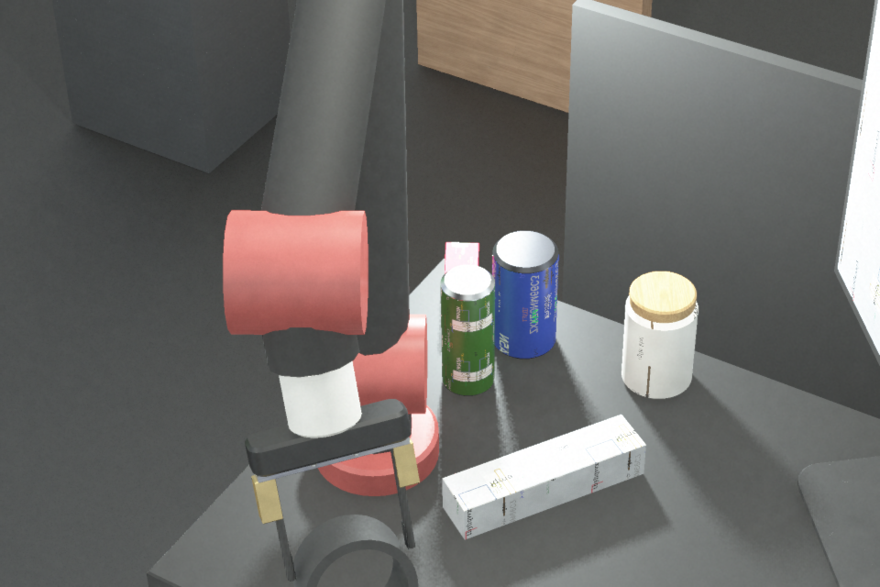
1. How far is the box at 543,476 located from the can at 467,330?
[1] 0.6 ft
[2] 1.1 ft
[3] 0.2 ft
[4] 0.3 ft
1
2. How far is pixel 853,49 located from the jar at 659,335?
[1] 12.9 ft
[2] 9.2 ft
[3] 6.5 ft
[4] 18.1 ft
3
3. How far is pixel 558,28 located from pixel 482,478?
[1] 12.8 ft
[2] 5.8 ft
2
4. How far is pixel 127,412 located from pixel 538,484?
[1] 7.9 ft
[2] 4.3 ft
2
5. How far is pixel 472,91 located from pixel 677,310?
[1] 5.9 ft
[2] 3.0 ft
1
